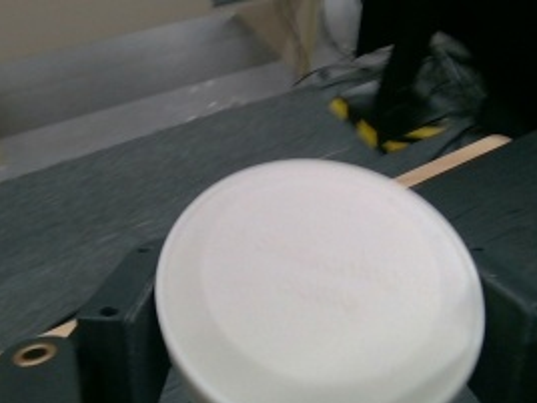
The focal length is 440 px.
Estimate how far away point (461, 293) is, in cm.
8.4
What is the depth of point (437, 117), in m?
1.566
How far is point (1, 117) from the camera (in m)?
1.749
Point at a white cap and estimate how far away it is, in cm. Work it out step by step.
Position in the image: (323, 295)
Endpoints: (173, 359), (478, 272)
Size in the image = sqrt((478 - 173)**2 + (359 - 272)**2) = 317 px
Physical size ~ 6.2 cm
Distance from the camera = focal length * physical size / size in the image = 440 * 6.2 / 317 = 8.6 cm
